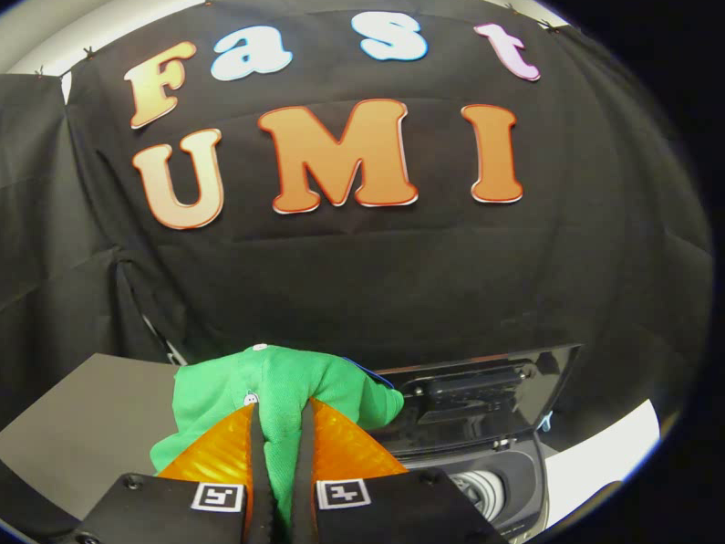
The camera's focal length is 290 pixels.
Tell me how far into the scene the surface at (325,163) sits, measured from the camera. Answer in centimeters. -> 69.4 cm
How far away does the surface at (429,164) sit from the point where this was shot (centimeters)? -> 71.7 cm
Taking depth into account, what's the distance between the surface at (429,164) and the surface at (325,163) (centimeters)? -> 27.6 cm
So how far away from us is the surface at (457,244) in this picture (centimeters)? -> 79.6 cm
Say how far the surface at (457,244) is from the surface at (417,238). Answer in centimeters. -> 12.2 cm
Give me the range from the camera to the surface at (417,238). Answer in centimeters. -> 78.3 cm
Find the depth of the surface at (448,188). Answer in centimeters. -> 74.2 cm
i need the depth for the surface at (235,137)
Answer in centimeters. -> 64.4 cm
